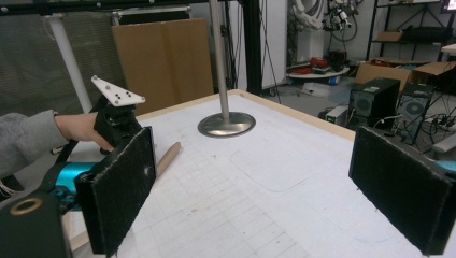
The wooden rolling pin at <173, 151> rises 1.5 cm from the table.
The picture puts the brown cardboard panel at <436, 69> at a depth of 221.3 cm.
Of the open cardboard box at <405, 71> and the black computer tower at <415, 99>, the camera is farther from the open cardboard box.
